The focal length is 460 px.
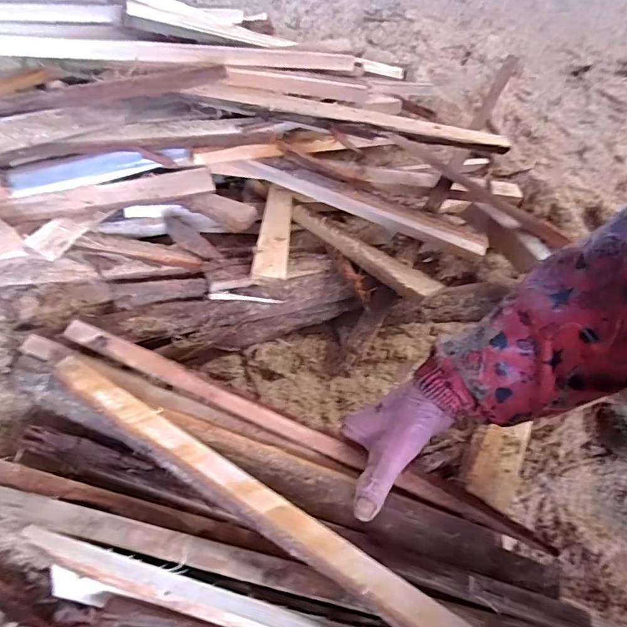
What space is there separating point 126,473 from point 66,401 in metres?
0.10

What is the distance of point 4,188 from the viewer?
1.691 ft

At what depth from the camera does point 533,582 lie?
0.35m

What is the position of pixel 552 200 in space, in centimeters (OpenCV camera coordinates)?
(37.2, -17.5, 71.4)

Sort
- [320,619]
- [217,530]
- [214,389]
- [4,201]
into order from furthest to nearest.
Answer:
[4,201] → [214,389] → [217,530] → [320,619]

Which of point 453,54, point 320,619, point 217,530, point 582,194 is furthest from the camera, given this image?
point 453,54

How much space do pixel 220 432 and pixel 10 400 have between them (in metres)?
0.24

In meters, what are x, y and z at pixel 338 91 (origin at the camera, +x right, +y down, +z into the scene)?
(0.033, -0.291, 0.603)

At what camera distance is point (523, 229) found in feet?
2.05

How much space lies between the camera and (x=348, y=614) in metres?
0.33

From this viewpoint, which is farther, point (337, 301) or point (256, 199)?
point (256, 199)

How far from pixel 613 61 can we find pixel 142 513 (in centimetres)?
133.1

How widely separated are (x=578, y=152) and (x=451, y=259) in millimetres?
452

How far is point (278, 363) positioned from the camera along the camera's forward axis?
1.820 feet

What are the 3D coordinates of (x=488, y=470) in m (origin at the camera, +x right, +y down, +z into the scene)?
(0.167, 0.150, 0.439)

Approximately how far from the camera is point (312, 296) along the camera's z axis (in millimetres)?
573

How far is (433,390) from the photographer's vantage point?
1.262 feet

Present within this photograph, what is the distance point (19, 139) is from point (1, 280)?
0.589ft

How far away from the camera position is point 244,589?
0.34 metres

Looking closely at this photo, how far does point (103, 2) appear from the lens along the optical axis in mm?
596

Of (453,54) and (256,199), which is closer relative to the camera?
(256,199)

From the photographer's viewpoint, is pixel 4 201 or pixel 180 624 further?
pixel 4 201

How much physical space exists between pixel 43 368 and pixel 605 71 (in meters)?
1.25
